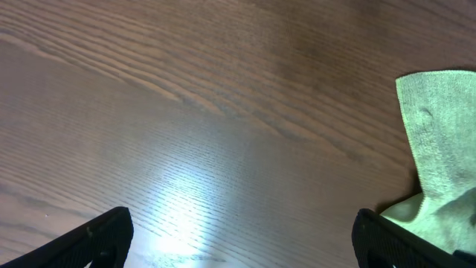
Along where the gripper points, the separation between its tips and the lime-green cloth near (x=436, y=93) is 8.4 inches.
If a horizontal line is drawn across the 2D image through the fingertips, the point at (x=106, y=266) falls below it.
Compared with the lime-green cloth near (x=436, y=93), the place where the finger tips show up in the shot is lower.
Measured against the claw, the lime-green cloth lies right.
